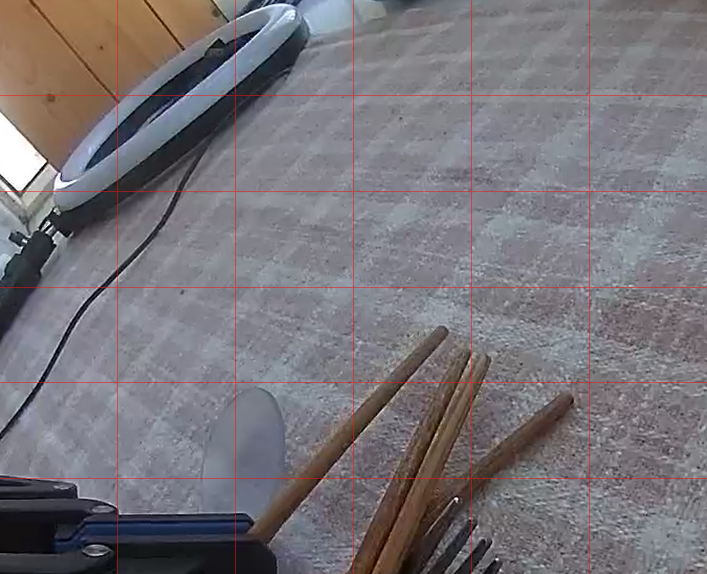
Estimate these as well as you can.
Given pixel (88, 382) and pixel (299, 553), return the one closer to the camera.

pixel (299, 553)

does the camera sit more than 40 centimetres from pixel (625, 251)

no

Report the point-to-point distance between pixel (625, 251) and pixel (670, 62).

11.6 centimetres

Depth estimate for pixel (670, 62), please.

23.7 centimetres

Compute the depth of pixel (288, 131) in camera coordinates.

37.5 centimetres

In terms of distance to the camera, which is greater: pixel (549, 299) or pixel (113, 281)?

pixel (113, 281)

